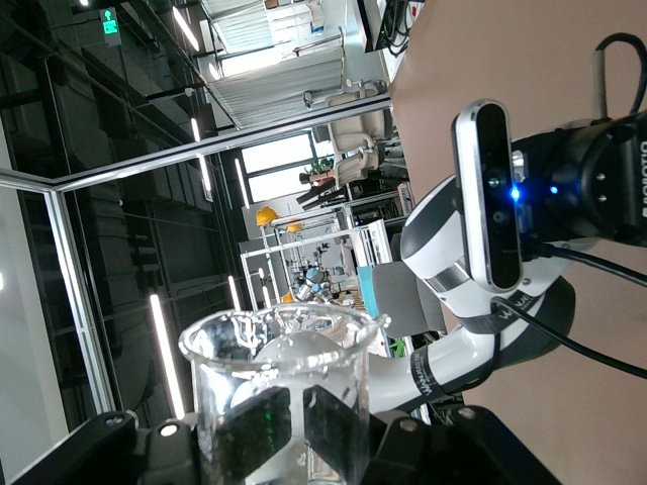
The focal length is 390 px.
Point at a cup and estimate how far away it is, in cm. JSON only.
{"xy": [281, 371], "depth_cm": 8.9}
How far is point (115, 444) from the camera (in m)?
0.094
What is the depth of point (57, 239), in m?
1.253
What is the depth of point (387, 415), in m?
0.116
